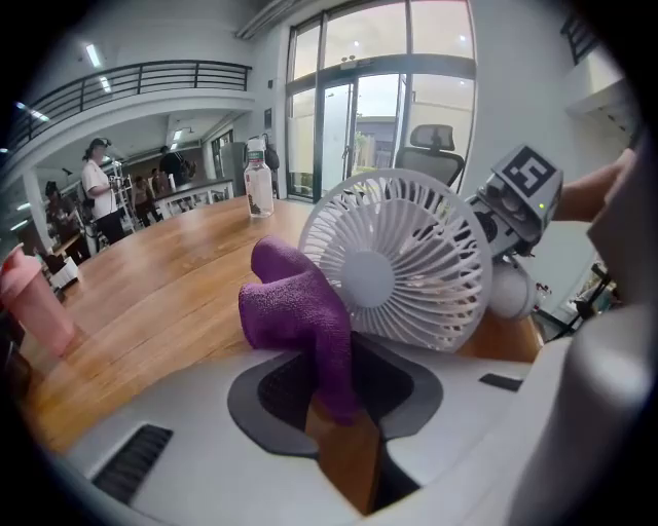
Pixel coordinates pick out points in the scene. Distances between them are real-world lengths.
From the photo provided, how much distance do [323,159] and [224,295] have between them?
10.209ft

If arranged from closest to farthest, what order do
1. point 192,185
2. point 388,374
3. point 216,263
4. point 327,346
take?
1. point 388,374
2. point 327,346
3. point 216,263
4. point 192,185

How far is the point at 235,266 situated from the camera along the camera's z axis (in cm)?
21.7

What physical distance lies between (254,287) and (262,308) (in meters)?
0.02

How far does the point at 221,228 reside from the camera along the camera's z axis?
32.7cm

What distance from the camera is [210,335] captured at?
0.12 metres

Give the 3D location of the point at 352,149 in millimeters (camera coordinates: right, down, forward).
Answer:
(355, -1815, 2255)

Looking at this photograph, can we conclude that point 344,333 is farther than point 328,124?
No

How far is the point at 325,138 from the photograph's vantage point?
2.39 metres

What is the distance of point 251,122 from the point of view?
266.5 cm

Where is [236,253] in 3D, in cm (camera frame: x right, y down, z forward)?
(-16.3, -0.9, 24.6)

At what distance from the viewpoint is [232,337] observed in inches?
5.01

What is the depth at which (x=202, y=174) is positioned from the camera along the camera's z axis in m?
3.47

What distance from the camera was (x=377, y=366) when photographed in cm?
6.7

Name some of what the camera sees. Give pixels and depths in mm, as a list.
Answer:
- purple cloth (299, 309): 89 mm

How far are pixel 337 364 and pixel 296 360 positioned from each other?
0.03m

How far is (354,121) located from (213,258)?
2.87m

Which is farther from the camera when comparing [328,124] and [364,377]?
[328,124]
